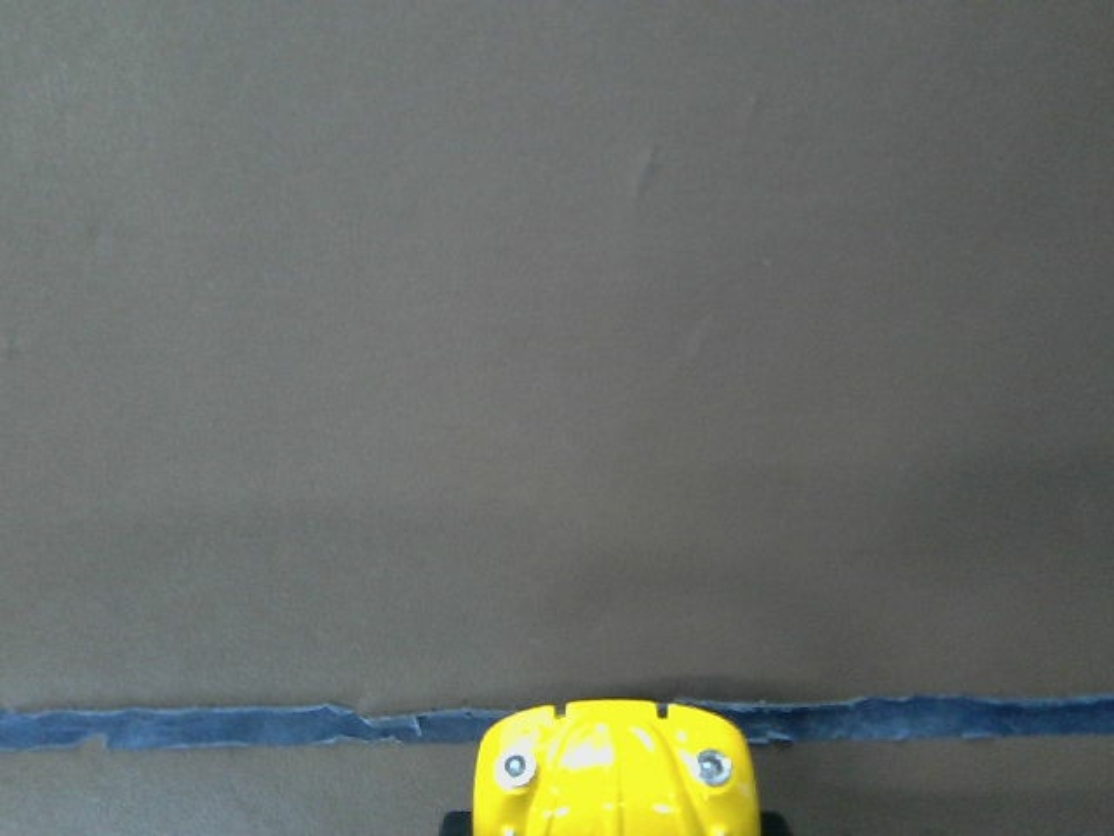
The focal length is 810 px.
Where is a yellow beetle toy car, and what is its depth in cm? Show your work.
Pixel: (594, 767)
Edges: (476, 768), (751, 768)
Apparent span = 751 - 476 = 275 px
True span ≈ 4.4 cm
Distance = focal length * true span / apparent span = 810 * 4.4 / 275 = 13.0 cm
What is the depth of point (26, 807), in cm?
17.8
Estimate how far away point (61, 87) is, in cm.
14.7
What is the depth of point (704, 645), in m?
0.163
